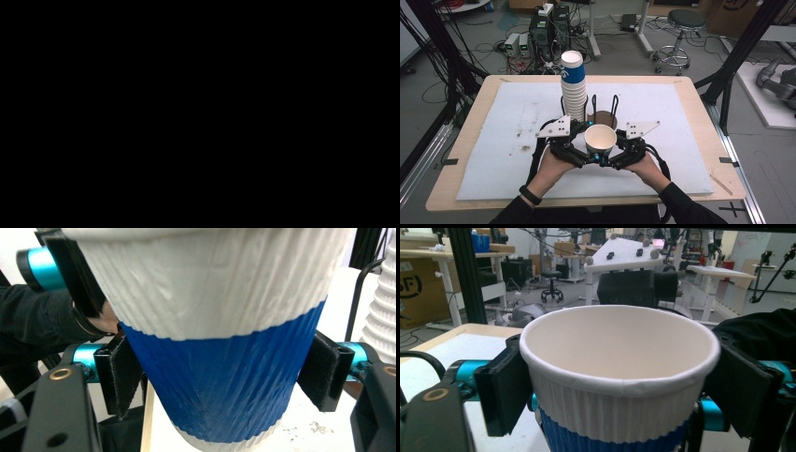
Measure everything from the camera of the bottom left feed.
How far back from the lens is the spot at pixel <44, 345>? A rough figure will do. Don't use digits.
Thirty-one centimetres.
Camera-to-spot at pixel <49, 323> range? A rough figure will do. Don't use digits.
Twenty-seven centimetres.
Say the depth of the spot at pixel <252, 385>. A rough figure will do. Don't use digits.
Seven centimetres.
Find the depth of the spot at pixel <52, 409>. A rough figure will do. Don't use digits.
Five centimetres.
Which is nearer to the camera, would you say: the spot at pixel <187, 428> or the spot at pixel <258, 340>?
The spot at pixel <258, 340>.
Let me know the depth of the spot at pixel <250, 415>. A rough figure will do. Don't use digits.
Eight centimetres.
